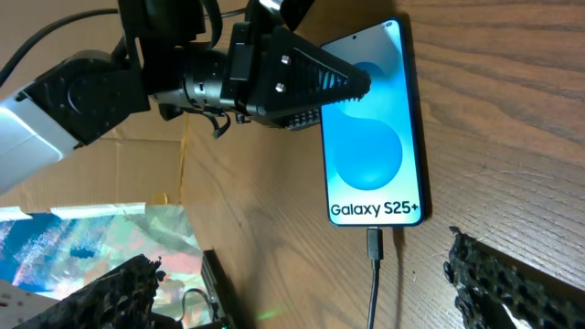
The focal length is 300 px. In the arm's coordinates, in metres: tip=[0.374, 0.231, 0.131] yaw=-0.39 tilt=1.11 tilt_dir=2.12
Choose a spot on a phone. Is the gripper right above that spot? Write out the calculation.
Phone: pixel (370, 127)
Spot straight below the gripper: (500, 242)
Offset right in the image ≈ -0.077 m
Offset up in the image ≈ 0.081 m
Image right, in the arm's axes = (cos(yaw), sin(yaw)) = (cos(-0.39), sin(-0.39)) = (0.925, -0.380)
Image up, in the arm's axes = (-sin(yaw), cos(yaw)) = (0.380, 0.925)
Move = offset right · image right + offset up · image up = -0.077 · (0.925, -0.380) + 0.081 · (0.380, 0.925) = (-0.040, 0.104) m
New position = tip + move = (0.374, 0.231) + (-0.040, 0.104) = (0.334, 0.335) m
Length of the move = √((-0.040)² + 0.104²) = 0.111 m
Lined up (within 0.02 m)? 0.111 ≥ 0.02, so no
